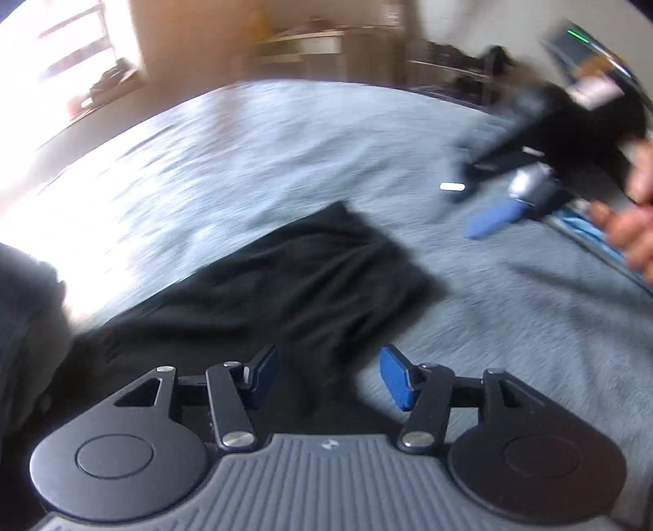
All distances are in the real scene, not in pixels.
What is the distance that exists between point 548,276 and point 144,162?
757 millimetres

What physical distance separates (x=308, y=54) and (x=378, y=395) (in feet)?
5.245

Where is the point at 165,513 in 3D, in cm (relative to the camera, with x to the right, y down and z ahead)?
(-2.9, 4.0, 3.7)

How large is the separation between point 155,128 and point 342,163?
74.7 centimetres

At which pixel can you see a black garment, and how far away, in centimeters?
(286,278), 27.3 centimeters

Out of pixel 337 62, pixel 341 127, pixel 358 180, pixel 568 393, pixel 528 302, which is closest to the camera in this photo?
pixel 568 393

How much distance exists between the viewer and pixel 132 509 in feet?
0.114

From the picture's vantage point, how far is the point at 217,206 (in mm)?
376

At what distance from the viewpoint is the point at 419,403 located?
76 mm

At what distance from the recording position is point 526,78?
37.82 inches

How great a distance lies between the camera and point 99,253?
0.353m

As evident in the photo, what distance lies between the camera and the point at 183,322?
0.810ft

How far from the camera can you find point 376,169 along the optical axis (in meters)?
0.392

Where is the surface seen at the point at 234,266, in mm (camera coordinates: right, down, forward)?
(-93, -19, 284)

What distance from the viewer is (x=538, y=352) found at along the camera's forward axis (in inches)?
7.88

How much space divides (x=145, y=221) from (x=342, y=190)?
289 millimetres

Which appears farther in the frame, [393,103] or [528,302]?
[393,103]

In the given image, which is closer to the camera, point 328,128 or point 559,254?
point 559,254
